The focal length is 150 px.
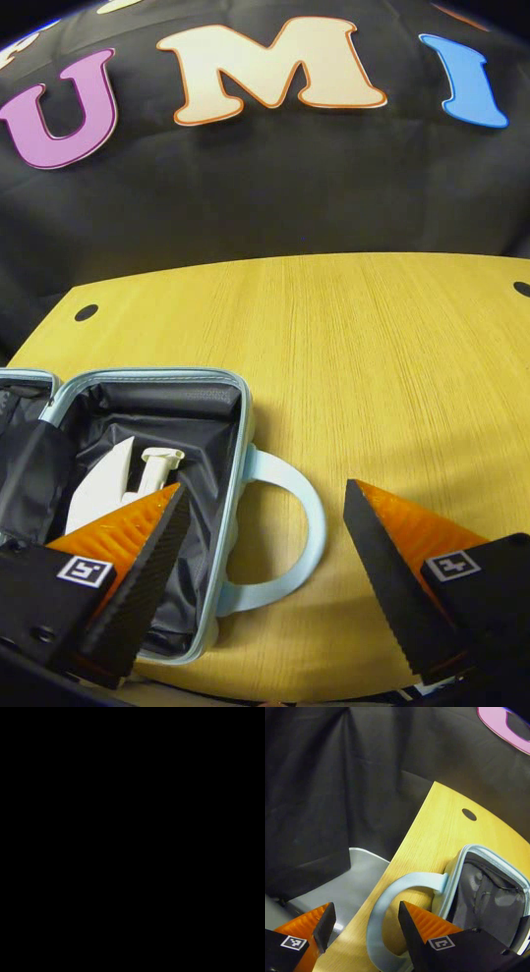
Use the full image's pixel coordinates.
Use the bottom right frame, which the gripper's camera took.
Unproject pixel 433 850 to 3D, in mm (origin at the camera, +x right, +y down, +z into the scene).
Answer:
(70, 22, 270)

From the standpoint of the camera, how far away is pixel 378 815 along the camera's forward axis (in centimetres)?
73.6

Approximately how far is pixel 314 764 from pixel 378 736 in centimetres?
26.7

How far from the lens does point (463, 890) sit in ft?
0.600

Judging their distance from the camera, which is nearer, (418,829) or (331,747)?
(418,829)

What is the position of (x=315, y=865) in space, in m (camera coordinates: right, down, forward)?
(-0.433, 0.159, 0.677)

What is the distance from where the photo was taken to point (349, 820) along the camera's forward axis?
763 mm

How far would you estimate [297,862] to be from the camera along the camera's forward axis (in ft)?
1.852

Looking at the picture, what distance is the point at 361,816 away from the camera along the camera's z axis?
0.760m

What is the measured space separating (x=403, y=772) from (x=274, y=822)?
1.791 ft

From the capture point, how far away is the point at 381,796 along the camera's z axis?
63.9 centimetres

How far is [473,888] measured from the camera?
0.639 feet

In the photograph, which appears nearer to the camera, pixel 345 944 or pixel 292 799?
pixel 345 944

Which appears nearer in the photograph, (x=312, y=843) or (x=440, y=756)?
(x=440, y=756)

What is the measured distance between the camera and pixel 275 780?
304 millimetres

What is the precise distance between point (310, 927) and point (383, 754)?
60.4 centimetres

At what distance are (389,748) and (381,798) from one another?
265 millimetres
